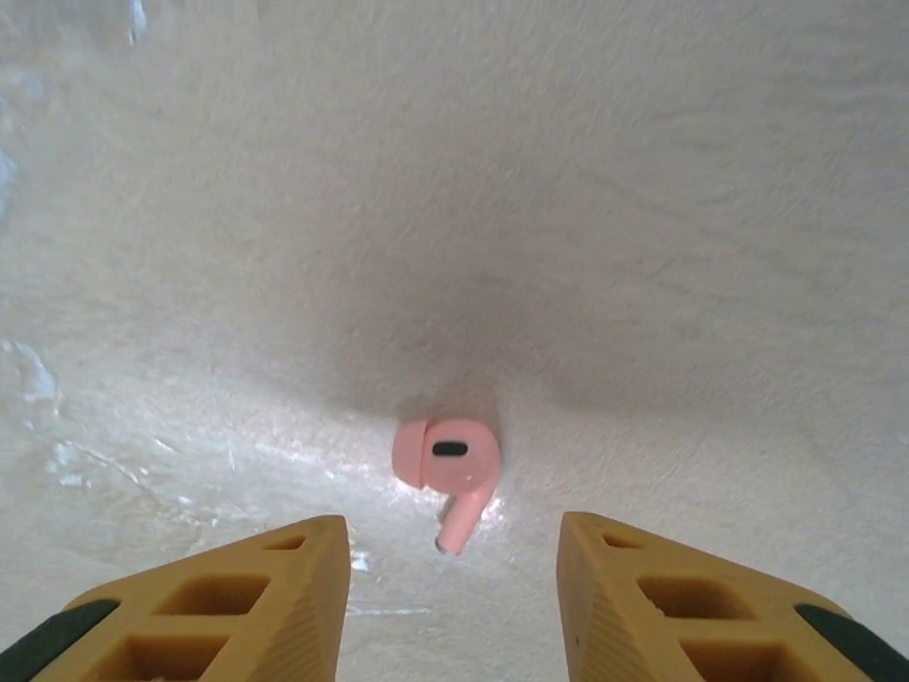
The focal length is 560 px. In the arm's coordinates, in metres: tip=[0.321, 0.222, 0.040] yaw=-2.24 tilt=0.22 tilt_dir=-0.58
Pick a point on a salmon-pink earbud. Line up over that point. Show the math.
Salmon-pink earbud: at (449, 463)
Going straight down, the gripper lands at: (457, 488)
Gap right in the picture ≈ -0.002 m
Gap up in the picture ≈ 0.004 m
Picture right, in the arm's axes = (cos(yaw), sin(yaw)) = (cos(-2.24), sin(-2.24)) = (-0.620, -0.784)
Picture up, in the arm's axes = (-sin(yaw), cos(yaw)) = (0.784, -0.620)
Move = gap right × picture right + gap up × picture up = -0.002 × (-0.620, -0.784) + 0.004 × (0.784, -0.620) = (0.004, -0.001) m
Goal = tip + move = (0.321, 0.222) + (0.004, -0.001) = (0.325, 0.221) m
Length of the move = √(0.004² + (-0.001)²) = 0.004 m
Lined up already (within 0.02 m)? 0.004 < 0.02, so yes
